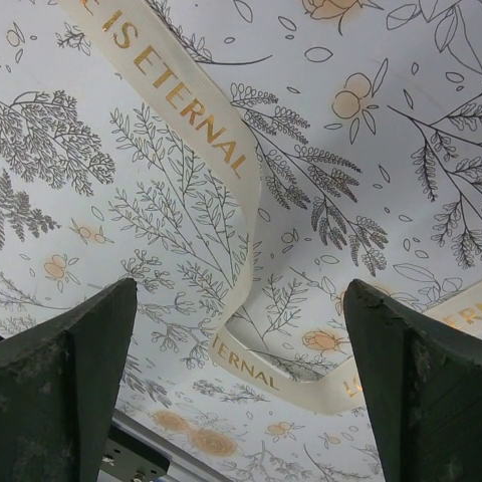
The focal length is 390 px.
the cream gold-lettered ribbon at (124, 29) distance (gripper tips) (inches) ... 4.3
